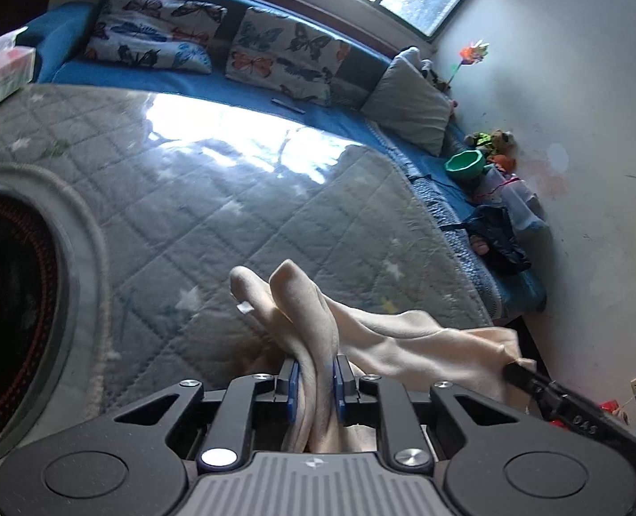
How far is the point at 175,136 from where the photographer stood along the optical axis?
0.342m

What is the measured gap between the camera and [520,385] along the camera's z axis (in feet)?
0.775

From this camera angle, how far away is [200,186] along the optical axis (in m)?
0.310

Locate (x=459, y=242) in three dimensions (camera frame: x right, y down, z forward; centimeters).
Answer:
(62.6, -7.6, 137.6)

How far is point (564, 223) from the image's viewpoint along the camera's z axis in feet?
5.081

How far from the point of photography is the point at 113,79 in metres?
0.926

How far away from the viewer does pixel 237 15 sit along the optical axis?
130.8cm

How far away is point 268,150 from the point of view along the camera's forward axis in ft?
1.361

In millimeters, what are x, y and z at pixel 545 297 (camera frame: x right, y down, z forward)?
(1324, 205, 1581)

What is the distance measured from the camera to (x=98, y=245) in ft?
0.702

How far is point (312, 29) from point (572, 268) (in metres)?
1.945

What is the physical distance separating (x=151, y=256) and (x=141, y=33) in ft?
4.754

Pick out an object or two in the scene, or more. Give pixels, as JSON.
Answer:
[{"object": "cream-coloured soft knit garment", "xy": [407, 344]}]

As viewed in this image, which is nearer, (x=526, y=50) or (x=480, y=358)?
(x=480, y=358)

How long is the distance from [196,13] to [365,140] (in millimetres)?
1079

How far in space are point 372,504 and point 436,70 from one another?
3105mm

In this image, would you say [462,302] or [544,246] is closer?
[462,302]

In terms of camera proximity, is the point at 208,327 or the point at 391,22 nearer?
the point at 208,327
